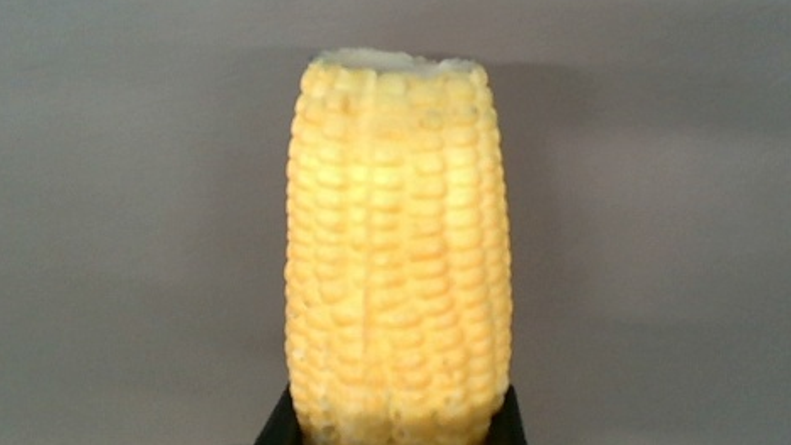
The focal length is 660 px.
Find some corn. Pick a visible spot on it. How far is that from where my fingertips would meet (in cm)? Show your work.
Where the fingertips would meet: pixel (404, 422), depth ≈ 16.4 cm
Corn: pixel (399, 239), depth ≈ 11.2 cm
Forward = object depth - fingertip depth = 11.2 - 16.4 = -5.2 cm
Right of the fingertips ≈ 0.3 cm
Down from the fingertips ≈ -5.0 cm
Distance = √(forward² + right² + down²) = √((-5.2)² + 0.3² + (-5.0)²) = 7.2 cm
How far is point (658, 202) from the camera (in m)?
0.167
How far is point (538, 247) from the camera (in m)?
0.173
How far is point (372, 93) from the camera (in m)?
0.110
